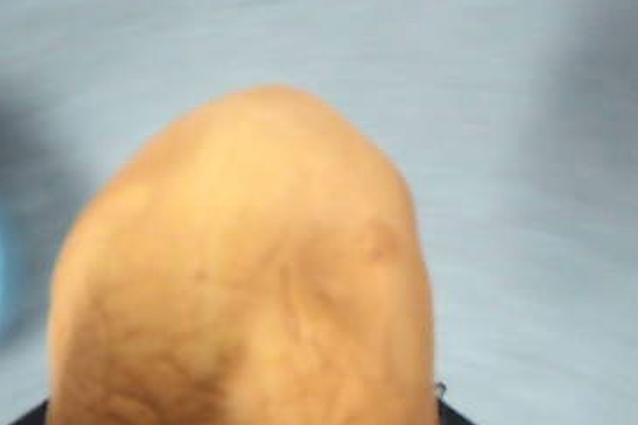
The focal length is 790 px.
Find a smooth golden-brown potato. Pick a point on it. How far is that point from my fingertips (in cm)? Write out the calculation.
Where the fingertips would meet: pixel (250, 411), depth ≈ 13.4 cm
Smooth golden-brown potato: pixel (243, 420), depth ≈ 8.5 cm
Ahead = object depth − fingertip depth = 8.5 − 13.4 = -4.9 cm
Right of the fingertips ≈ -0.1 cm
Down from the fingertips ≈ -0.9 cm
Straight-line distance = √(ahead² + right² + down²) = √((-4.9)² + (-0.1)² + (-0.9)²) = 5.0 cm
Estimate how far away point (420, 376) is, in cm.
9.9
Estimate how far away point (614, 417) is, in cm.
30.5
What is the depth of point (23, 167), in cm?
36.6
